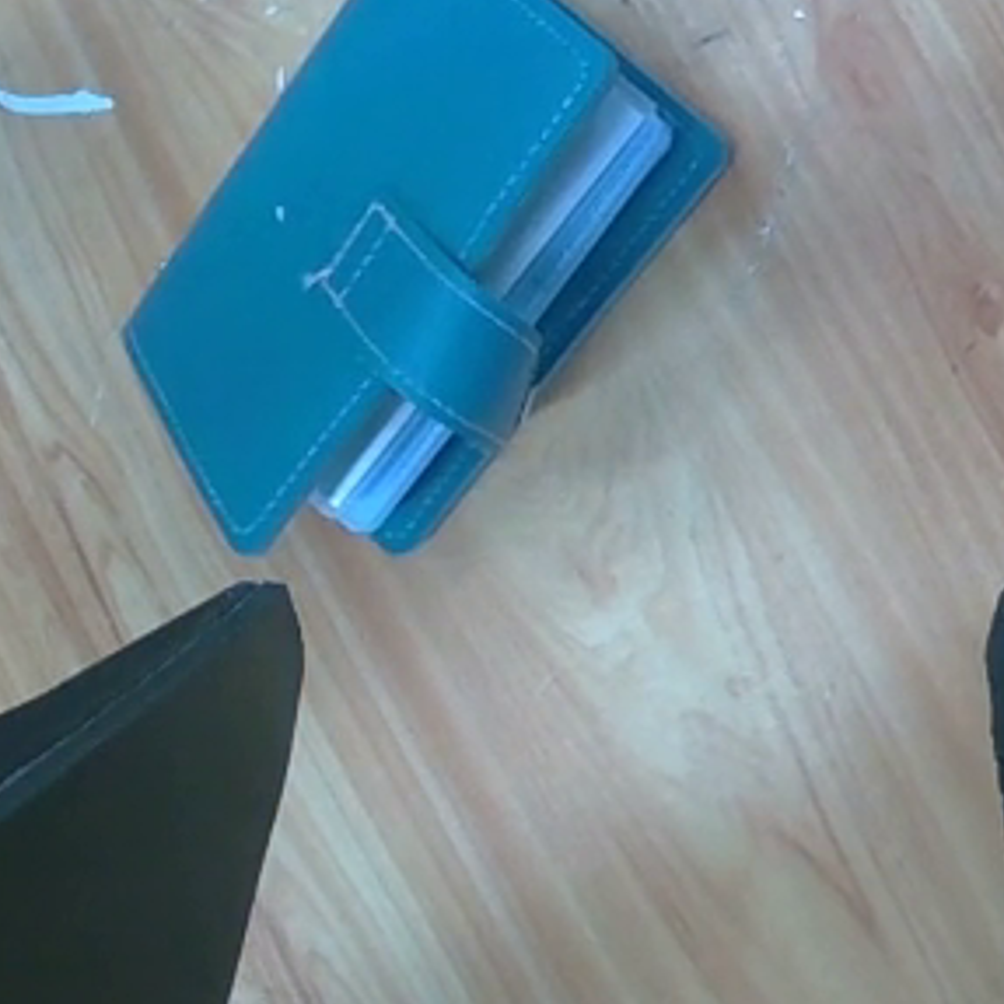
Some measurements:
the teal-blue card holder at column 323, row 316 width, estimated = 10.4 centimeters.
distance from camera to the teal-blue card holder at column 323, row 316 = 25.4 centimeters.
